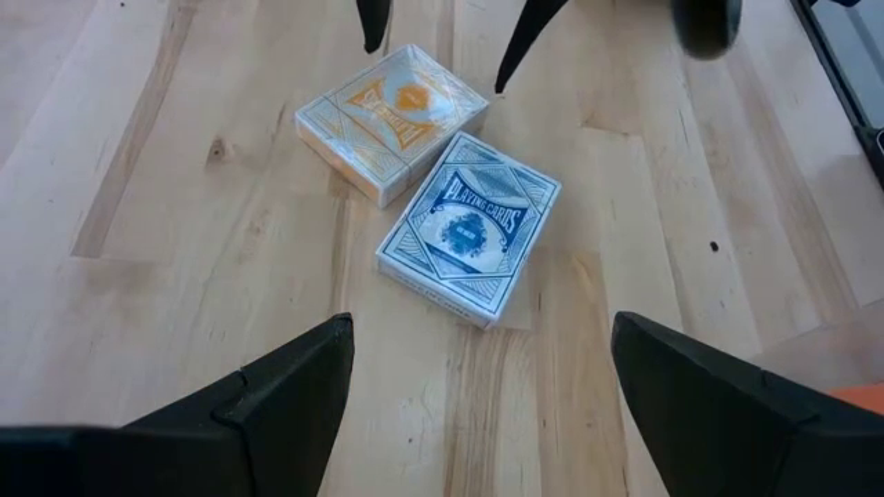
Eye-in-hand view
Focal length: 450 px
Left or right: where is the orange card pack at (391, 118) relative to the jaws?
Left.
How far should the end effector advance along its axis to be level with the blue card pack at (473, 228)? Report lengths in mm. No need to be exact.
Roughly 119 mm.
Per the end effector's camera, does it need to go up or down to point at the orange card pack at (391, 118)?
Up.
Is the orange card pack at (391, 118) still farther away than 80 mm along the line the tool tip is pointing?
Yes.
